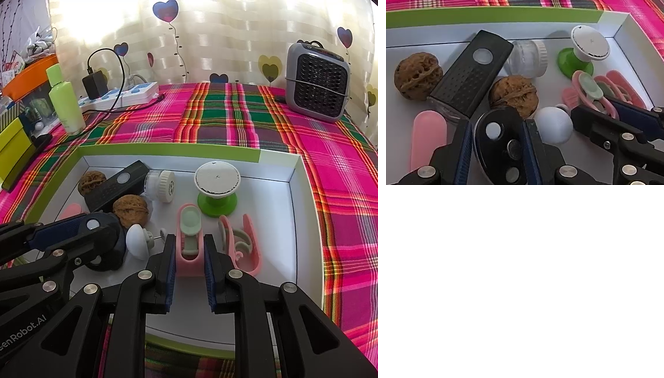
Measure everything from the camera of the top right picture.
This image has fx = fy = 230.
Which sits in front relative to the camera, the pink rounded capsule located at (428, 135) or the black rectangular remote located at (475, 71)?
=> The pink rounded capsule
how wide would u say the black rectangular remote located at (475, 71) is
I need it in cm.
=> 3 cm
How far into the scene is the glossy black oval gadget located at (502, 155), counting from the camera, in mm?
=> 112 mm
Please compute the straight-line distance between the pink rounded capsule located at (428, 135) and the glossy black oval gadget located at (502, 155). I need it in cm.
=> 4 cm
